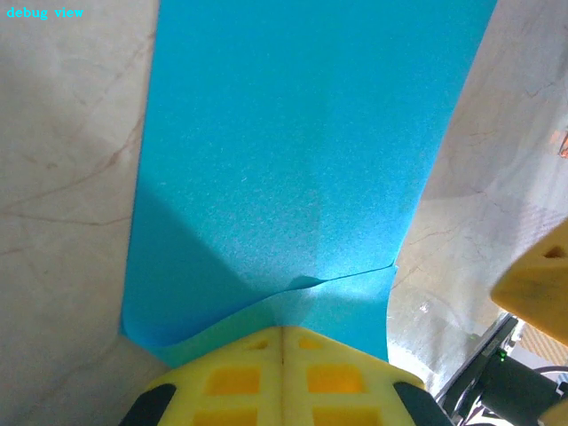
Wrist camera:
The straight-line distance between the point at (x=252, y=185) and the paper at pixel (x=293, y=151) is 1.2 cm.
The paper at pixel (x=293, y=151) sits 7.2 cm from the camera.
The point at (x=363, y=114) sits 8.4 cm from the camera.
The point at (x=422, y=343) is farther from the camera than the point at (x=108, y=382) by 13.6 cm.
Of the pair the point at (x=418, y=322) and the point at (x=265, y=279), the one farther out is the point at (x=418, y=322).
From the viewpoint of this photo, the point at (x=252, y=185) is 6.8 cm away.
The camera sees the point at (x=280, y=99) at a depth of 6.5 cm.
